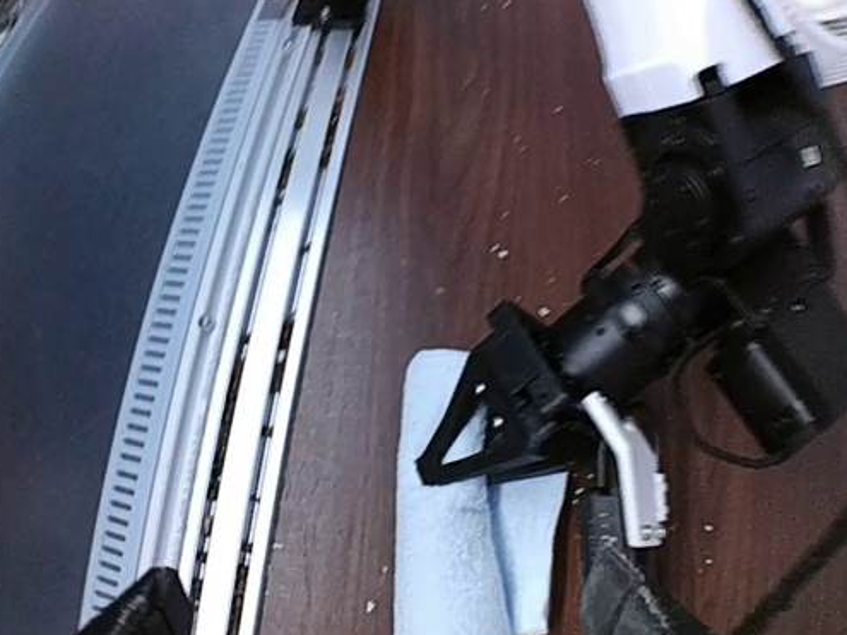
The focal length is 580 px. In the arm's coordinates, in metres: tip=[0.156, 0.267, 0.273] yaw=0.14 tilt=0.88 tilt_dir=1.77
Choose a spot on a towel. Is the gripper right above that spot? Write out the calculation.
Towel: pixel (471, 540)
Where the gripper would land: (420, 575)
Offset right in the image ≈ 0.028 m
Offset up in the image ≈ 0.018 m
Image right, in the arm's axes = (cos(yaw), sin(yaw)) = (cos(0.14), sin(0.14)) = (0.990, 0.140)
Image up, in the arm's axes = (-sin(yaw), cos(yaw)) = (-0.140, 0.990)
Move = offset right × image right + offset up × image up = 0.028 × (0.990, 0.140) + 0.018 × (-0.140, 0.990) = (0.025, 0.022) m
Target = tip + move = (0.156, 0.267) + (0.025, 0.022) = (0.181, 0.289) m
Length of the move = √(0.025² + 0.022²) = 0.033 m
Lined up (within 0.02 m)? 0.033 ≥ 0.02, so no
